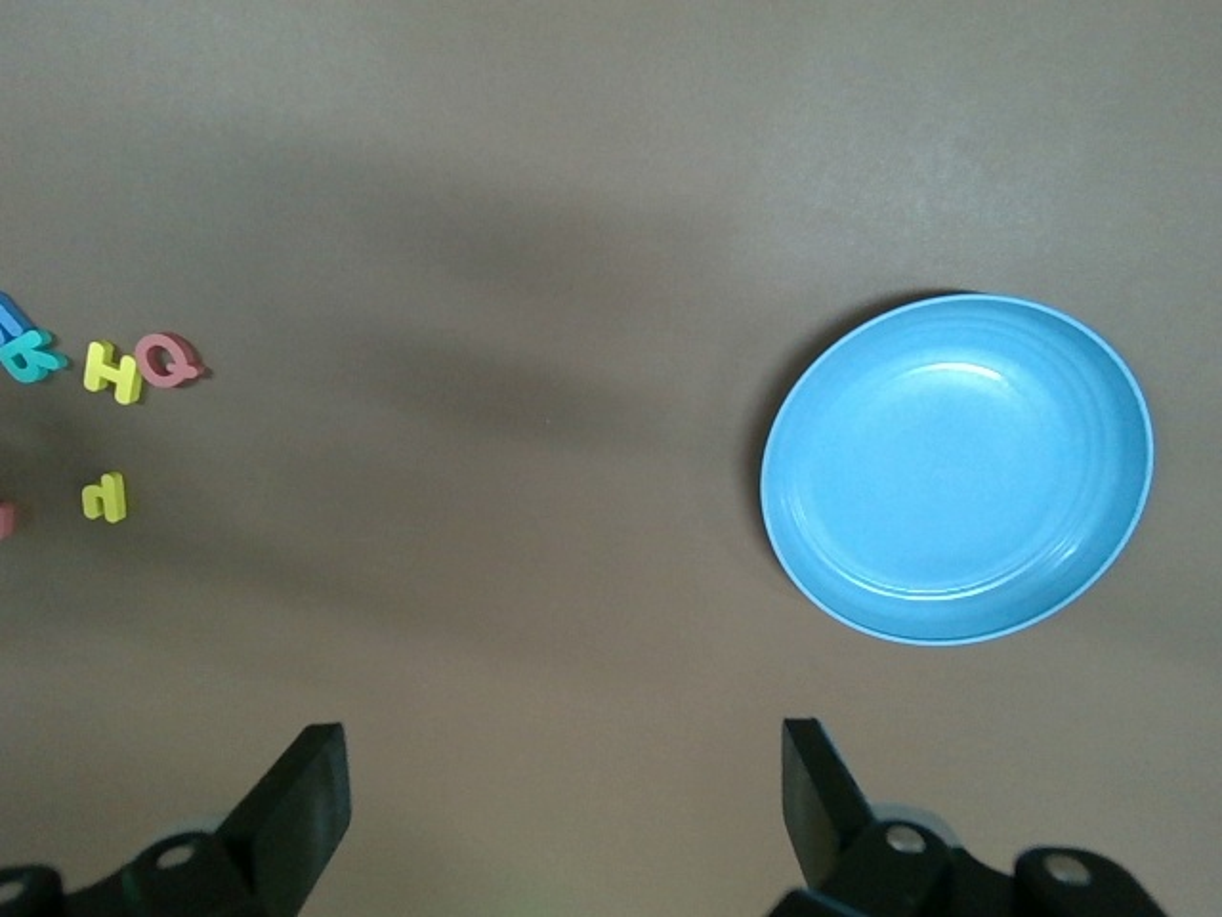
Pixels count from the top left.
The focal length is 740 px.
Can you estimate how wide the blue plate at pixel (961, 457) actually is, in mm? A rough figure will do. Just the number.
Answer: 195
